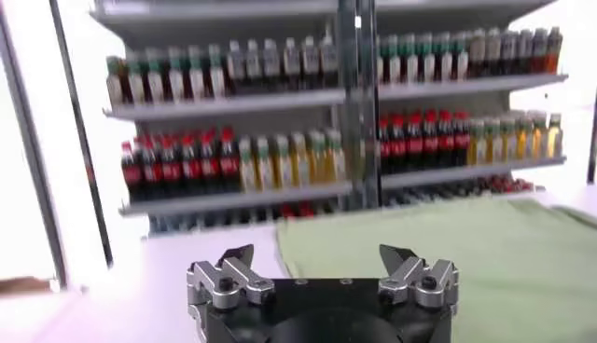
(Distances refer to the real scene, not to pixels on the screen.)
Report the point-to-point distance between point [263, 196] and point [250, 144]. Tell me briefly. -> That's roughly 17.5 cm.
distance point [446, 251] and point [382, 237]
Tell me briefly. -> roughly 9.2 cm
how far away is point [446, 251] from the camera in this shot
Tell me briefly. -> Close to 43.4 cm.
